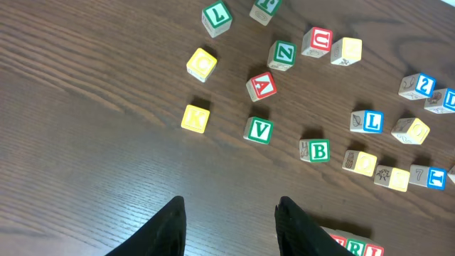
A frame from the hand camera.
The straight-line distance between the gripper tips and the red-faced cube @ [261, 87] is 0.23 m.
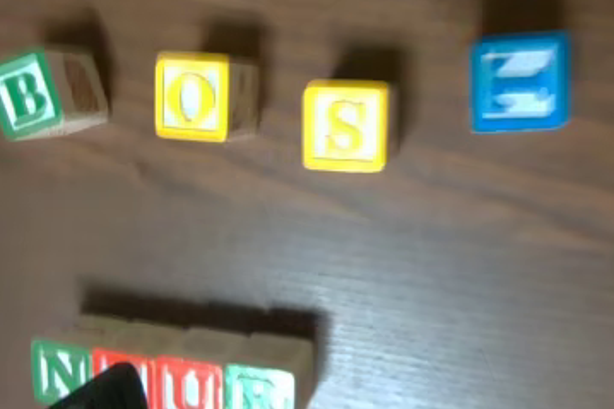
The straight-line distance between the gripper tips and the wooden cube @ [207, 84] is 0.15 m.
